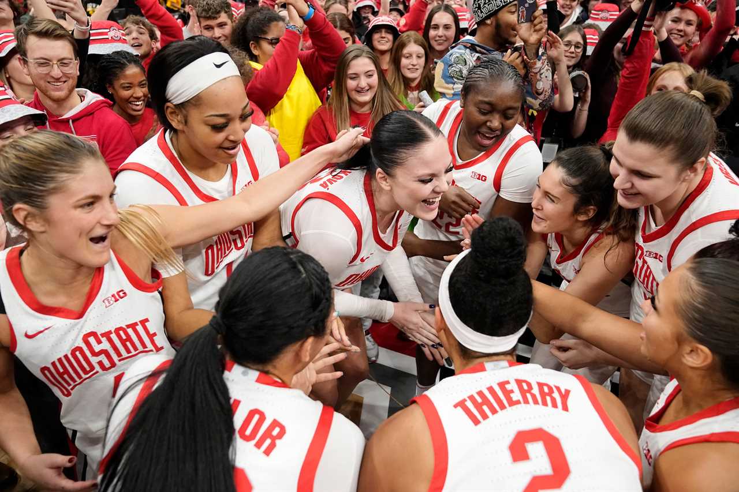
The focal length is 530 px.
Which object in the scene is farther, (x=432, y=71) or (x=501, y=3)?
(x=432, y=71)

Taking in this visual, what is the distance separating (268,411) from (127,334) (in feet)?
2.30

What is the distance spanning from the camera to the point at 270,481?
121 cm

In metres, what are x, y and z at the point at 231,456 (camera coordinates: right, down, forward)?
(-0.32, 0.49, 1.21)

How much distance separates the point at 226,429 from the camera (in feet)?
3.97

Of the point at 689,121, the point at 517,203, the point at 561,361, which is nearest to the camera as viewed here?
the point at 689,121

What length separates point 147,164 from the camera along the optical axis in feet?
6.75

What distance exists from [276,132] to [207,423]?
2.40 m

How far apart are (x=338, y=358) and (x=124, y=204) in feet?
3.31

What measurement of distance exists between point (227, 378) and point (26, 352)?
733 mm

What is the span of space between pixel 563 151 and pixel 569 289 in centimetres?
64

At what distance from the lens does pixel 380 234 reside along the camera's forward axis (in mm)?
2525

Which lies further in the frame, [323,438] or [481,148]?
[481,148]

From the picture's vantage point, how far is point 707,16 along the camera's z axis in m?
5.12

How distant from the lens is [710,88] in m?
2.57

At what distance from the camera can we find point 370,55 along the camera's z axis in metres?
3.84

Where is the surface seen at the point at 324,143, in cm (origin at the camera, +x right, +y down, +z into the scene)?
(-34, -76, 389)

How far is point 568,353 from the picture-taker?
229cm

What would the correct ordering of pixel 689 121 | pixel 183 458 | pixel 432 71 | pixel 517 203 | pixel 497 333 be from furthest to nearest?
1. pixel 432 71
2. pixel 517 203
3. pixel 689 121
4. pixel 497 333
5. pixel 183 458

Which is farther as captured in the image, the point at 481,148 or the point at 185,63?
the point at 481,148

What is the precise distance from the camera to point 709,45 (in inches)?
180

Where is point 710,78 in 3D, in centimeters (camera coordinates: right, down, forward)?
(177, -87, 271)

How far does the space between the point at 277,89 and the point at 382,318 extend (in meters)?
1.90
